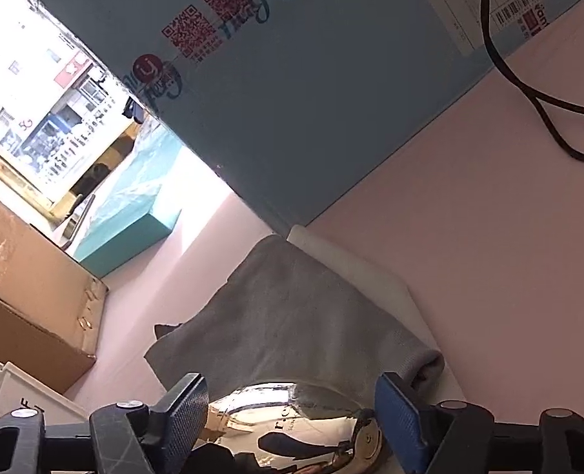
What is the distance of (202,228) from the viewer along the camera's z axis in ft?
1.51

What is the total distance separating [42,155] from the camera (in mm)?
3286

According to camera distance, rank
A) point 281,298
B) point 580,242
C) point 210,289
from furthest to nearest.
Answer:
1. point 210,289
2. point 281,298
3. point 580,242

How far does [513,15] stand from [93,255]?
507mm

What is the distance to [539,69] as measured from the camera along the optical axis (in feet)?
0.90

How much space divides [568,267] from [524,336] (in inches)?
1.43

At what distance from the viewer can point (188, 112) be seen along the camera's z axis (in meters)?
0.28

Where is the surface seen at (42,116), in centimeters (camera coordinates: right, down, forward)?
(-186.7, -93.7, 321.9)

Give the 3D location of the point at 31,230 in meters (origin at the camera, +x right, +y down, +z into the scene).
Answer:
(-0.282, -0.011, 0.471)

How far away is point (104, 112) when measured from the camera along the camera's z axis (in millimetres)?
3317

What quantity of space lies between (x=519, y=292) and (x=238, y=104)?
190mm

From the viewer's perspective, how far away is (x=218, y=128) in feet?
0.94

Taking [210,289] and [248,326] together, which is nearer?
[248,326]

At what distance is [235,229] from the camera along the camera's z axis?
0.41 meters

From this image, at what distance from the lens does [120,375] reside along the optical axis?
1.235 ft

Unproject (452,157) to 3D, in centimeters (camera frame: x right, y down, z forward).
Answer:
(9.6, -4.9, 27.7)

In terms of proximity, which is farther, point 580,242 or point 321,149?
point 321,149

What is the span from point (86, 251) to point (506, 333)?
1.729 ft

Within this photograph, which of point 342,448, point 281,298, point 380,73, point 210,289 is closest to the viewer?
point 342,448

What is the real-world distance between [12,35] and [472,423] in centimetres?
381.8

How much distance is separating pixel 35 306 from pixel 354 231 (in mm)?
305

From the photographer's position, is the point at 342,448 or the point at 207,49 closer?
the point at 342,448

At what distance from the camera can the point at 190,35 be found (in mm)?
259
